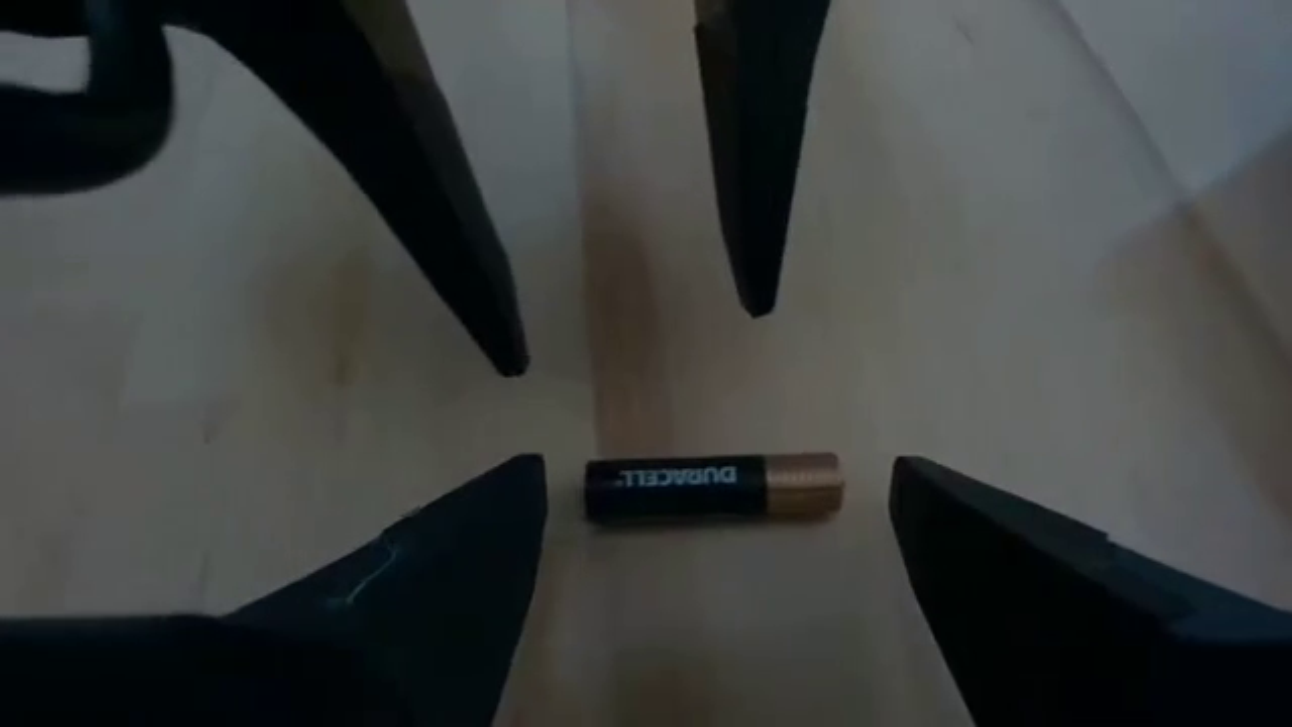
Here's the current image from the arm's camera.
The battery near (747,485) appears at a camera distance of 112 mm.
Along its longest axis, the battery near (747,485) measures 44 mm.
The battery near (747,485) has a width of 10 mm.
